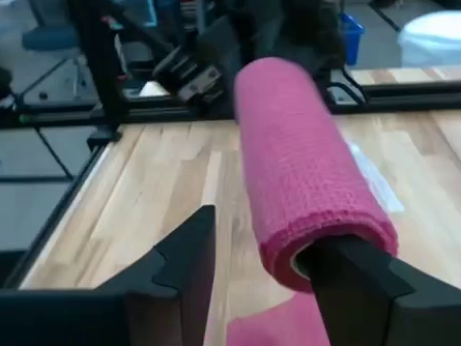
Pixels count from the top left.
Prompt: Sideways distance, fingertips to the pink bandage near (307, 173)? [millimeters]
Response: Maybe 11 mm right.

